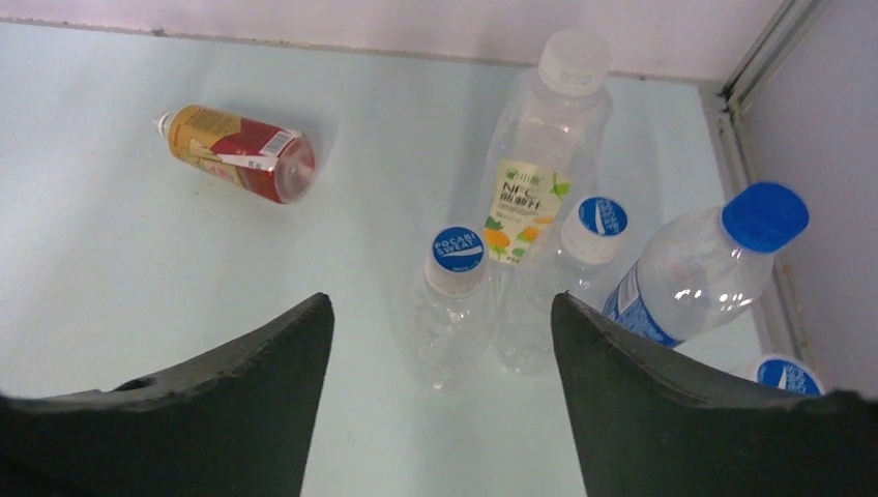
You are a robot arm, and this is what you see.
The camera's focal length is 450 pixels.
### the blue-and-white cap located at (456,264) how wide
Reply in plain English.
29 mm

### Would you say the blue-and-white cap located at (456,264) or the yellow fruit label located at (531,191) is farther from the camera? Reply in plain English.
The yellow fruit label, it's more distant.

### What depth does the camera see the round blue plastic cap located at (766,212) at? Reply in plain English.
Depth: 200 mm.

